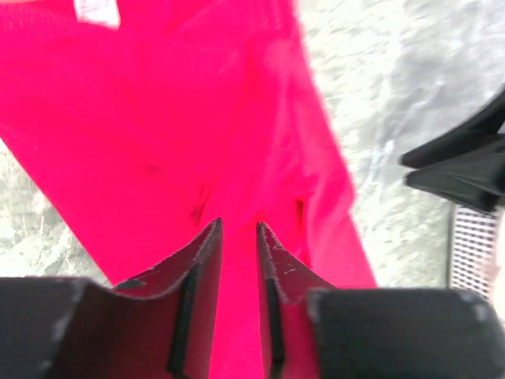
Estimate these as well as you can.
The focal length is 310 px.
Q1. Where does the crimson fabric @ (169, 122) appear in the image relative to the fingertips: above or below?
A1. above

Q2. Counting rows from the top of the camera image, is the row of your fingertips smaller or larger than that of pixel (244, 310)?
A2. smaller

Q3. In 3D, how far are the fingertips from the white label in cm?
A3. 16.8 cm

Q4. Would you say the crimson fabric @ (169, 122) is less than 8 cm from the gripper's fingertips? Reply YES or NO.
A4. NO

